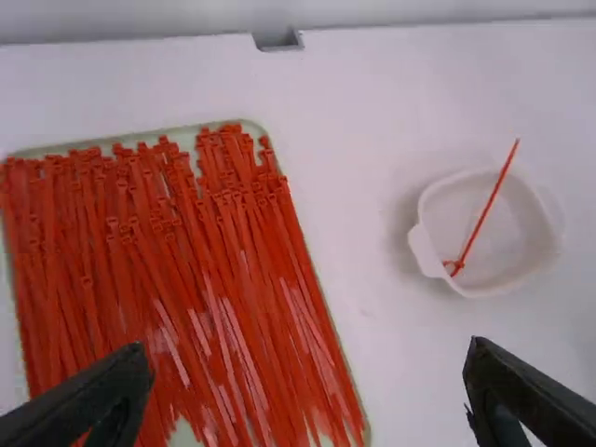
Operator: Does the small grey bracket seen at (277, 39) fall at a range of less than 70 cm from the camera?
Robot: Yes.
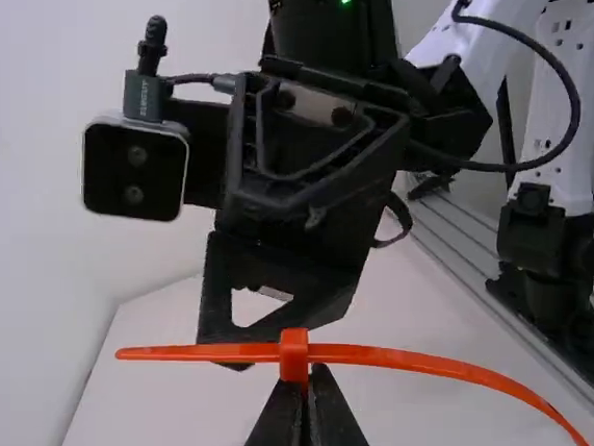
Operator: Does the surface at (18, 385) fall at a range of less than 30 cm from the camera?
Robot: No.
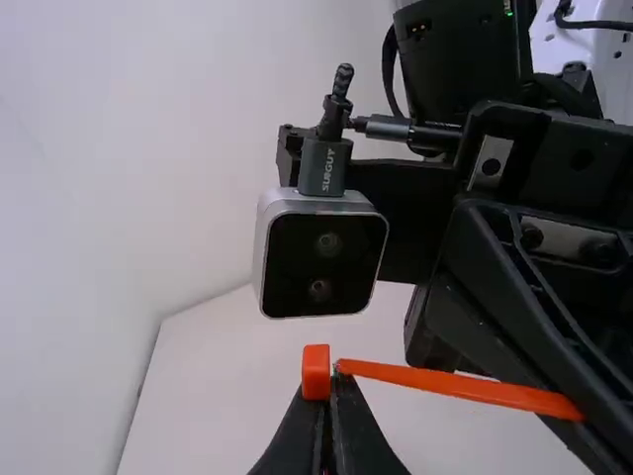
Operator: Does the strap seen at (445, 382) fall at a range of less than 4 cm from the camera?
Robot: No.
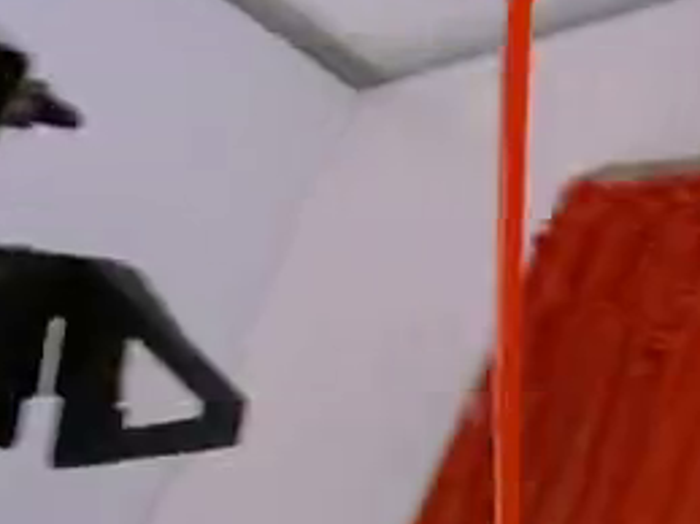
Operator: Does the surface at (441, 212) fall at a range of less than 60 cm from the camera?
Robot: No.
